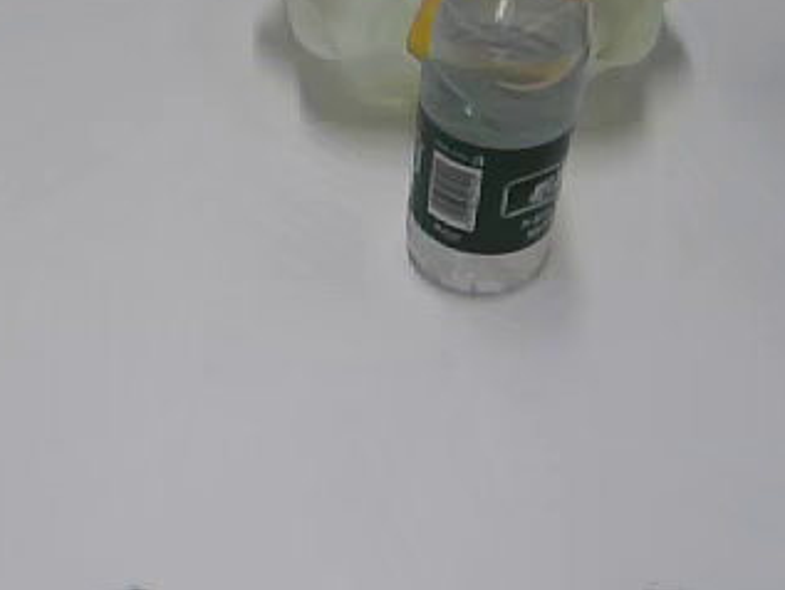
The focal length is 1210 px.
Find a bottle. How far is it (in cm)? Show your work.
Pixel: (501, 21)
Edges: (424, 60), (585, 63)
Apparent span = sqrt((585 - 424)^2 + (63 - 60)^2) = 161 px
True span ≈ 5.6 cm
Depth = focal length * true span / apparent span = 1210 * 5.6 / 161 = 42.1 cm
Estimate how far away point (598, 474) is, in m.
0.430
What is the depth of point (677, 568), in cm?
40.5
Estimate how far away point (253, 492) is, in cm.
41.9
